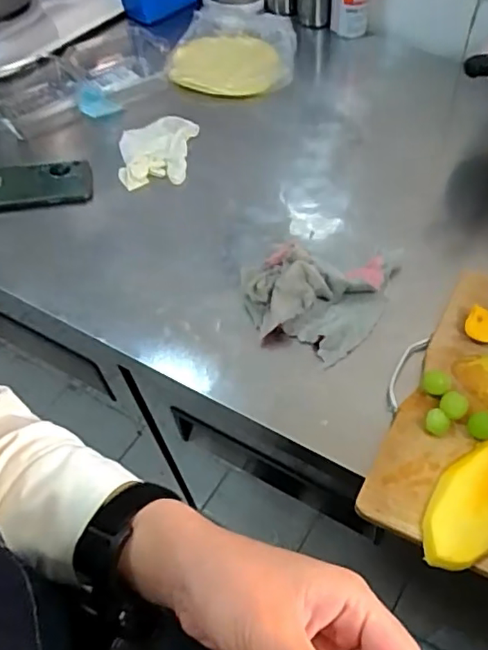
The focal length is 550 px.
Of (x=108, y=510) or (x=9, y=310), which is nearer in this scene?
(x=108, y=510)

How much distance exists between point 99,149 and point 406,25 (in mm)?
584

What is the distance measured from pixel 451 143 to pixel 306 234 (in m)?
0.355

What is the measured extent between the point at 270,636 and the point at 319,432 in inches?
14.66

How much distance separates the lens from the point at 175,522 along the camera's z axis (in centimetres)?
28.0

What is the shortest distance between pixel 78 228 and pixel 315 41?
0.587 meters

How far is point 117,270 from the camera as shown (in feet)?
2.498

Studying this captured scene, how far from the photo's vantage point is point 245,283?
0.678m

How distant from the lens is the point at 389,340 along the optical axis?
64.5 cm

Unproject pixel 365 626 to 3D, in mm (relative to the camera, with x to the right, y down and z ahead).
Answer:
(53, 130, 220)

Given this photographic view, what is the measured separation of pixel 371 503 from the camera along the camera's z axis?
0.507 metres

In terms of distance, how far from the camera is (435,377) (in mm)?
575

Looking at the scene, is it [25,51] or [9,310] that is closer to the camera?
[9,310]

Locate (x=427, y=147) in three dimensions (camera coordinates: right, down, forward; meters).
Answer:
(0.317, -0.295, 0.933)

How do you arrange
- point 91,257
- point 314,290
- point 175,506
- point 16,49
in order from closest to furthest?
point 175,506 < point 314,290 < point 91,257 < point 16,49

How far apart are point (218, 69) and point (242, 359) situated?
55.1cm

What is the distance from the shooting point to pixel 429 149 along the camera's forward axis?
36.66 inches

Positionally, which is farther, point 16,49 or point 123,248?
point 16,49

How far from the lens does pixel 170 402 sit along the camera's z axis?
73.5cm

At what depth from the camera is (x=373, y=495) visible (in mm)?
511

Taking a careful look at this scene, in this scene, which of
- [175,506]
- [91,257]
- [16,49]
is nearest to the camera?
[175,506]

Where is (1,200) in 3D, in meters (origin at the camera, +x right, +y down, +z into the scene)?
(-0.307, -0.155, 0.825)

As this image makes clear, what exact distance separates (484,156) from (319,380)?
0.539 meters
